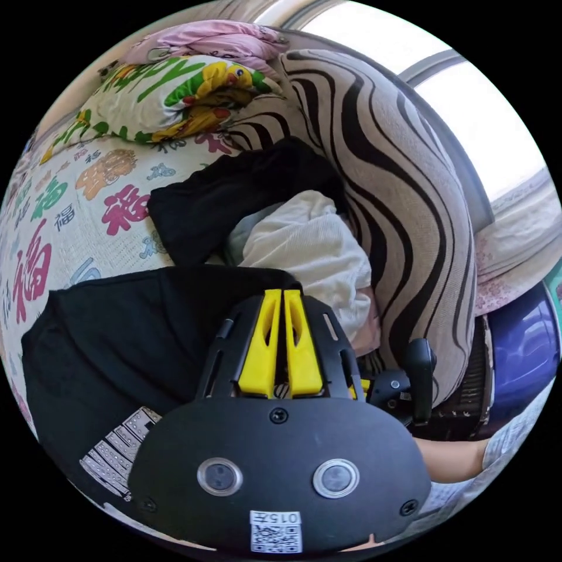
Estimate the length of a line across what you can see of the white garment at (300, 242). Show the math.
True size ≈ 17.0 cm
Edges: (264, 218), (366, 287)
Size in the image = sqrt((366 - 264)^2 + (287 - 218)^2) = 123 px
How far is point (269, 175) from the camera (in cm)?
27.6
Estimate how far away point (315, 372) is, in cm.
6.6
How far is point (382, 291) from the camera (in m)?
0.27
